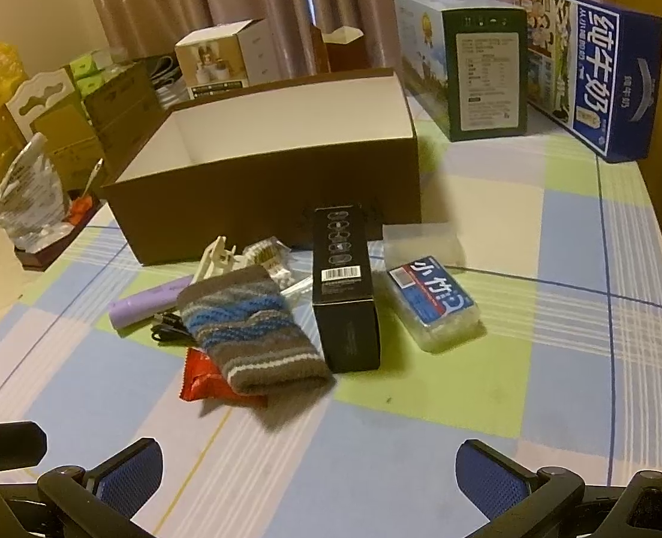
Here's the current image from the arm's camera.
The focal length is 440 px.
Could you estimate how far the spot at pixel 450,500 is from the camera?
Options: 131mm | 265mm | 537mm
265mm
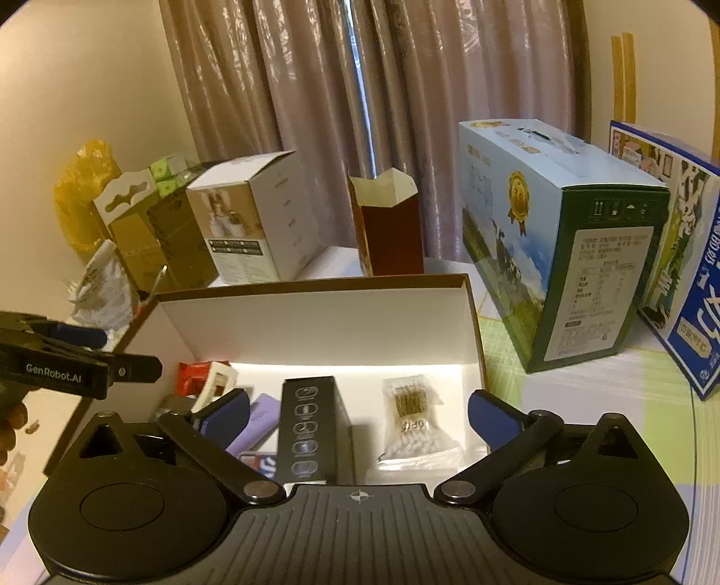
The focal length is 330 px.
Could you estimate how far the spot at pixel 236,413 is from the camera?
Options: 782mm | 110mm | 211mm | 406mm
110mm
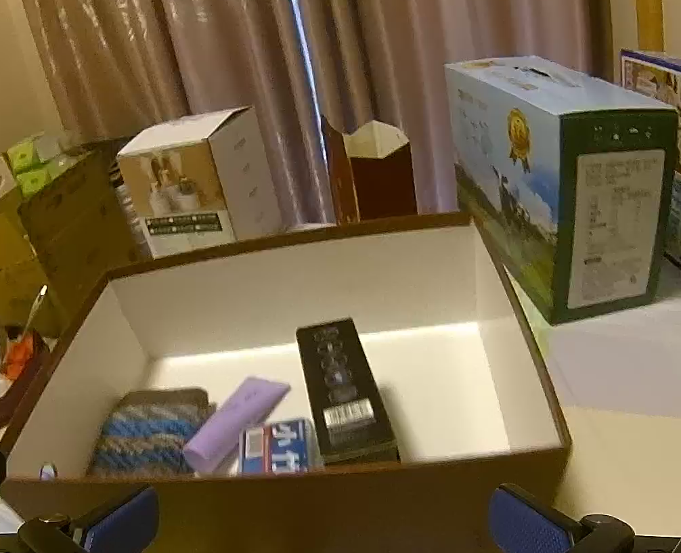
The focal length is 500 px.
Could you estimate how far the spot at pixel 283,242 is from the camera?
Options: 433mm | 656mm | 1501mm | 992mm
433mm
